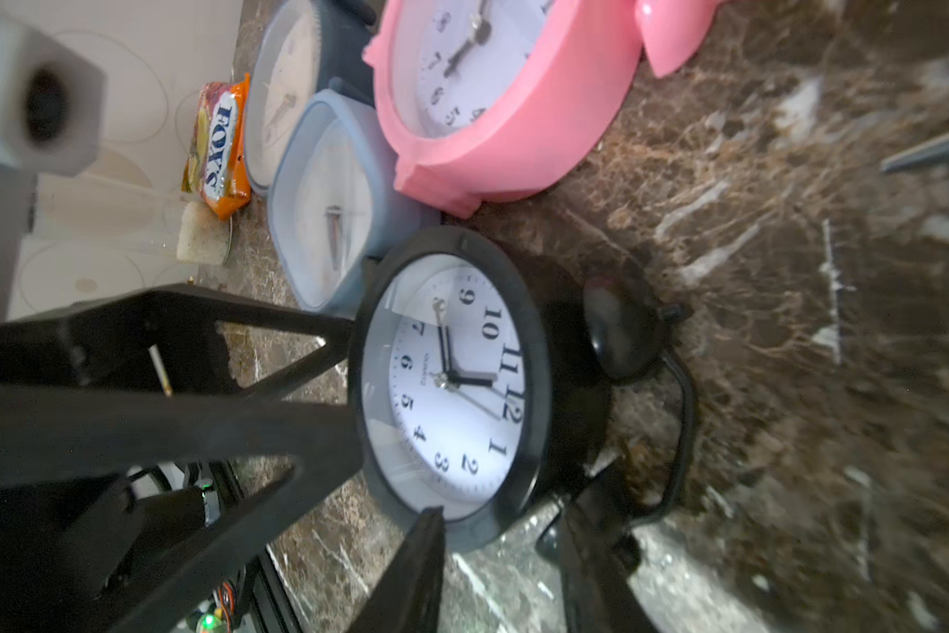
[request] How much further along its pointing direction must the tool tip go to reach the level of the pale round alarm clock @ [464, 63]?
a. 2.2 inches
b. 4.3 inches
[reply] b
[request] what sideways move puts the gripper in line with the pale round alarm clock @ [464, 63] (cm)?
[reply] Left: 1.6 centimetres.
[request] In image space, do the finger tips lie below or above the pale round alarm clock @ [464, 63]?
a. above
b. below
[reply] b
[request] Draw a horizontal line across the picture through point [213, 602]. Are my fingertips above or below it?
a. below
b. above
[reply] b
